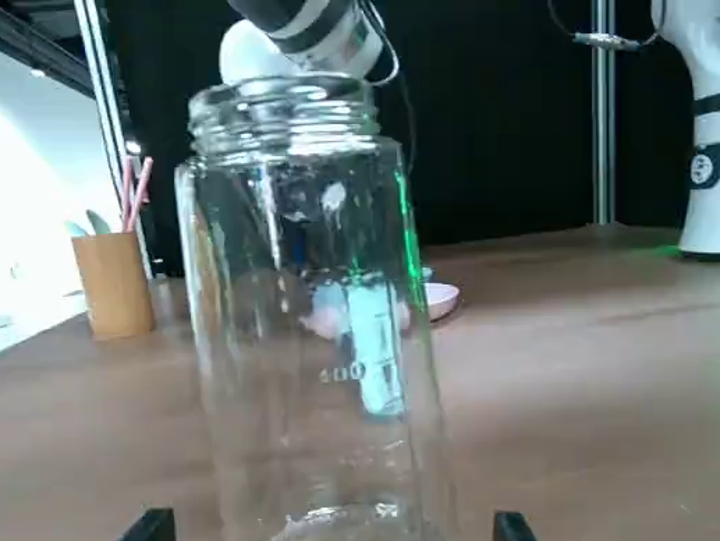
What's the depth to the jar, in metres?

0.154 m, roughly.

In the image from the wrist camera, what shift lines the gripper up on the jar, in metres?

0.006 m to the left and 0.044 m up.

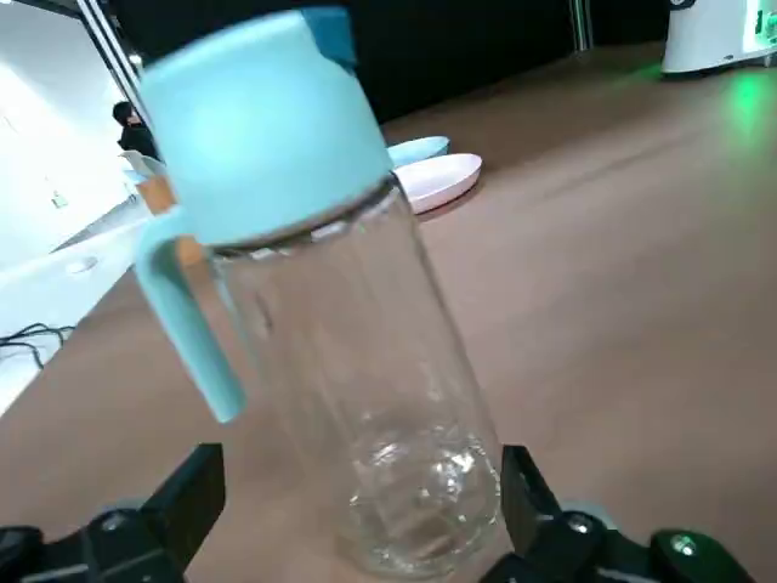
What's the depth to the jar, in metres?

0.151 m, roughly.

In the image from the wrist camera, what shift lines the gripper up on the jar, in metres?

0.000 m to the left and 0.018 m up.

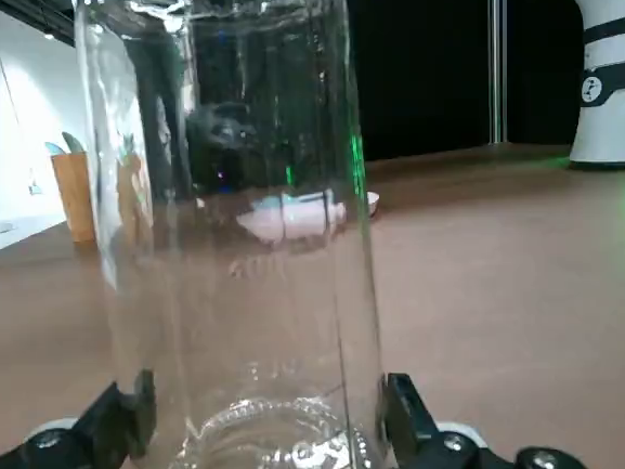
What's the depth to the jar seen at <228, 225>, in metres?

0.116 m, roughly.

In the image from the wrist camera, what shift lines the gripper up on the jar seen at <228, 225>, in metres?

0.008 m to the left and 0.060 m up.

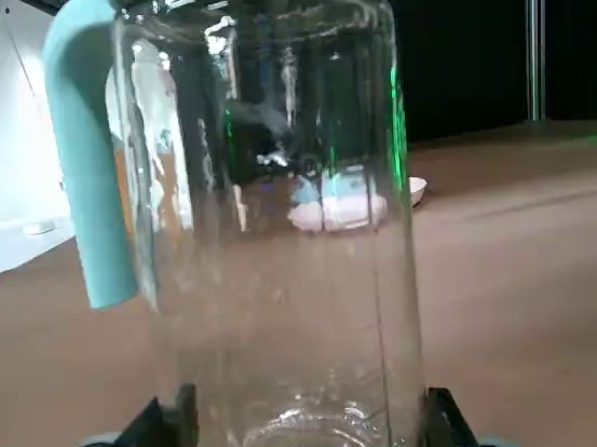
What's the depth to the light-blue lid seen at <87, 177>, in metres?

0.158 m, roughly.

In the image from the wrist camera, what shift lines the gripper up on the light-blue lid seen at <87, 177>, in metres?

0.084 m to the left and 0.081 m up.

